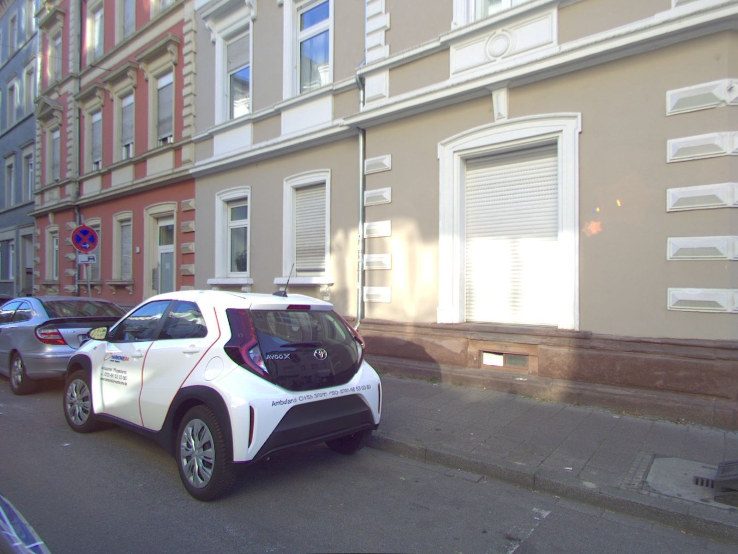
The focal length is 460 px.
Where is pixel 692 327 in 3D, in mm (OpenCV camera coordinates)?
(3491, 530, 5034)

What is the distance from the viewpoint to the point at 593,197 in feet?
18.7

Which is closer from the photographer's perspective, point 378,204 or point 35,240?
point 378,204

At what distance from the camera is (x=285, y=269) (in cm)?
934

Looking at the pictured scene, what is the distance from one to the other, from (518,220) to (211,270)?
7.42 metres

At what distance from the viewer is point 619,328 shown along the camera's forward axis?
17.9 feet

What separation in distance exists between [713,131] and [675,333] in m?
2.14

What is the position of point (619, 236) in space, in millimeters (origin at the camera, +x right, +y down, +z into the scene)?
(2957, -464, 5485)

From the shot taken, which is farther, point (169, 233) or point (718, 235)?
point (169, 233)

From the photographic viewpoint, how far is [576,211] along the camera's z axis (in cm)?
579

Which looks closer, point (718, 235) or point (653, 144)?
point (718, 235)

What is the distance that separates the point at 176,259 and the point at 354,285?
6.07 meters

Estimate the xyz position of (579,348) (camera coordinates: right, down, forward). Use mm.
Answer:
(2546, 840, 5618)

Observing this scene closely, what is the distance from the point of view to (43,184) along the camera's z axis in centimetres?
1781

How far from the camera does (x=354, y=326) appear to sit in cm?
427

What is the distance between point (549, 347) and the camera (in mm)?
5830

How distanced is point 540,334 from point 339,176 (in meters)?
4.51

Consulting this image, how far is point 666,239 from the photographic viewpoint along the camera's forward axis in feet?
17.1

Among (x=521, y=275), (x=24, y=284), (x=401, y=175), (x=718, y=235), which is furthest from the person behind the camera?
(x=24, y=284)

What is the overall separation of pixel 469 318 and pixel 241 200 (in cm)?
620

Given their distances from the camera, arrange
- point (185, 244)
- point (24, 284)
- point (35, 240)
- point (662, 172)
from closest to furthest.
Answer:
1. point (662, 172)
2. point (185, 244)
3. point (35, 240)
4. point (24, 284)

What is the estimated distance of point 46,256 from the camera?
17.4m

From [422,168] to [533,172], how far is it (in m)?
1.64
